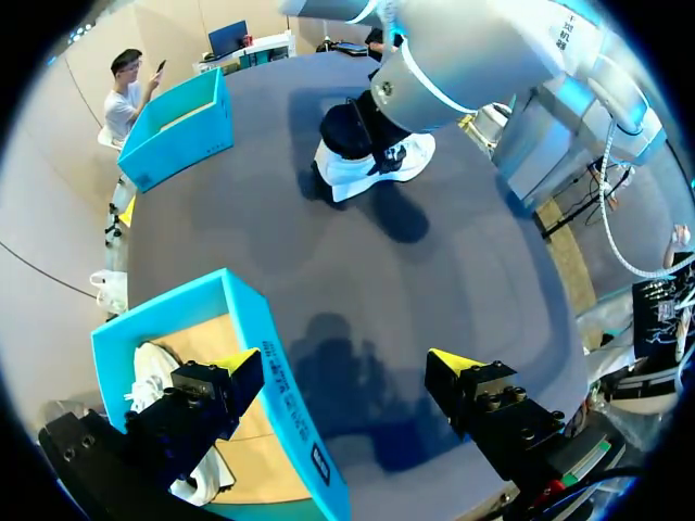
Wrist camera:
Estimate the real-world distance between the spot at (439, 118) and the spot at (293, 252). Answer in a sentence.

The segment joining the spot at (439, 118) and the spot at (293, 252) has a length of 0.299 meters.

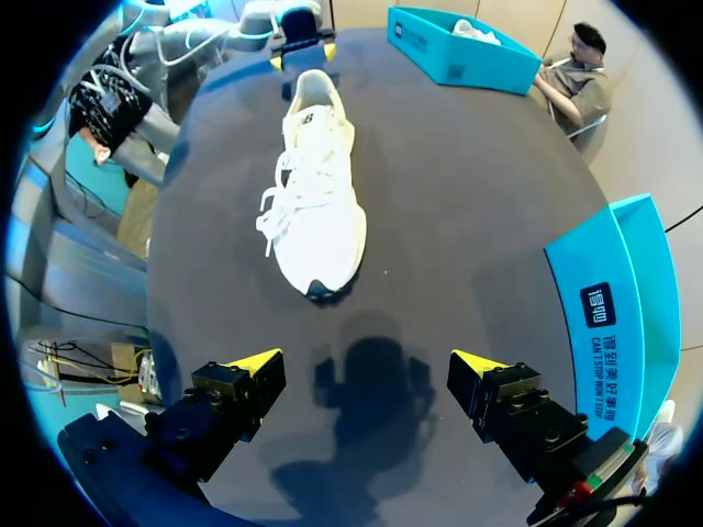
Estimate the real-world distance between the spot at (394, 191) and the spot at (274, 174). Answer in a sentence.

The segment joining the spot at (394, 191) and the spot at (274, 174) has a length of 0.183 meters.

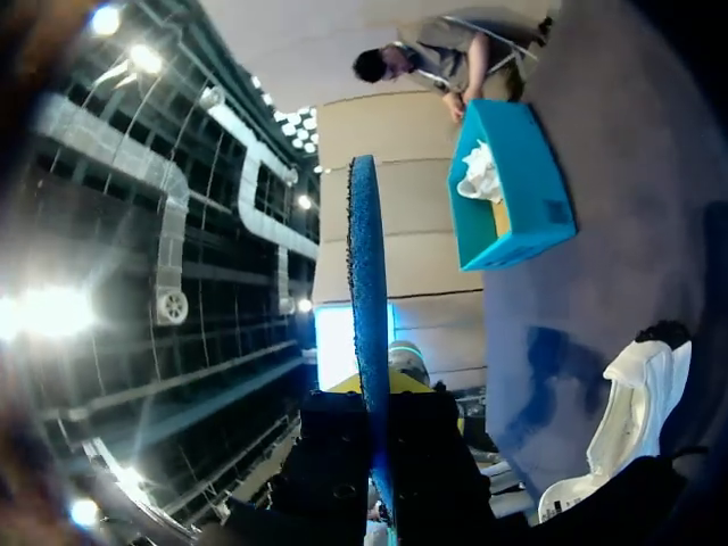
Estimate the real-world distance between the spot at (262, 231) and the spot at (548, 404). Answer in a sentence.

The segment joining the spot at (262, 231) and the spot at (548, 404) has a length of 6.147 meters.

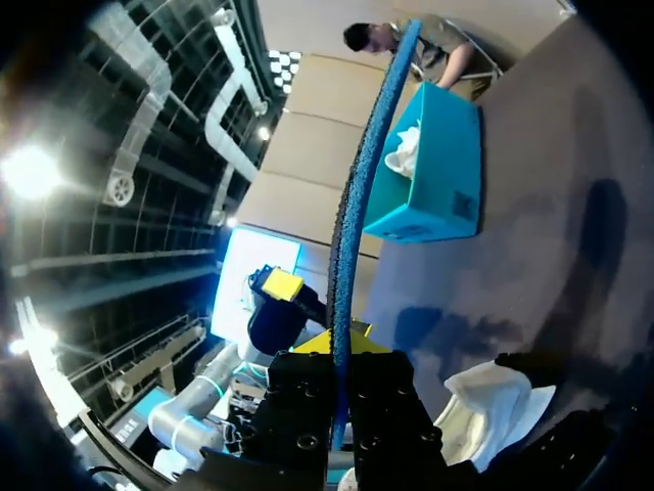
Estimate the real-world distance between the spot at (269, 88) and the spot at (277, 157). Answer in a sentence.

The segment joining the spot at (269, 88) and the spot at (277, 157) has a length of 4.729 meters.

